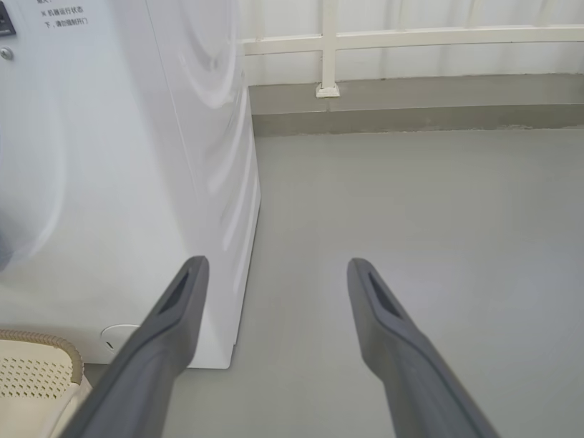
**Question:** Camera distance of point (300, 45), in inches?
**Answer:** Approximately 35.4 in.

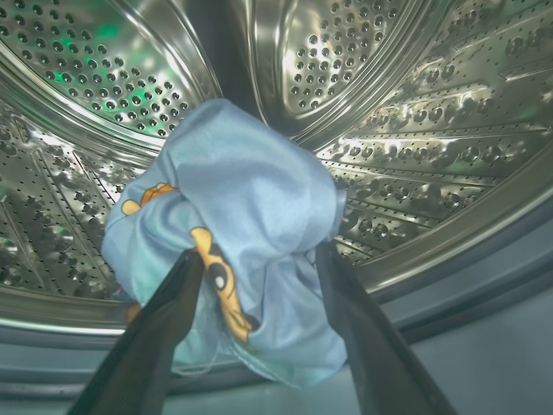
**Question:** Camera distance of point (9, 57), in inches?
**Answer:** Approximately 10.9 in.

